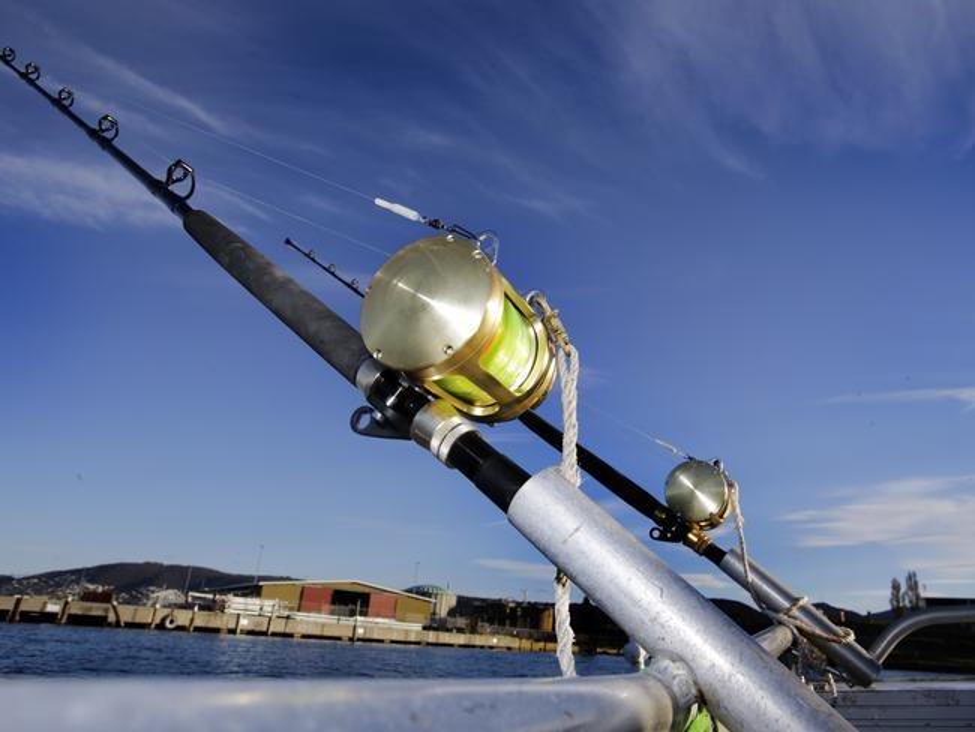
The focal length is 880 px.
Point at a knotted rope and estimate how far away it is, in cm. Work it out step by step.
Location: (795, 603)
Edges: (729, 480), (830, 642)
Span in the image = sqrt((830 - 729)^2 + (642 - 480)^2) = 191 px
Physical span: about 31.6 cm
Depth = focal length * physical span / span in the image = 880 * 31.6 / 191 = 145.6 cm
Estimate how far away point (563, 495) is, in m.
0.843
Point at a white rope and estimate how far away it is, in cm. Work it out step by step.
Location: (564, 467)
Edges: (540, 293), (567, 674)
Span in the image = sqrt((567 - 540)^2 + (674 - 293)^2) = 382 px
Physical span: about 42.1 cm
Depth = focal length * physical span / span in the image = 880 * 42.1 / 382 = 97.0 cm
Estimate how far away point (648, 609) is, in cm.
80.3
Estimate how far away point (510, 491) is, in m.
0.870
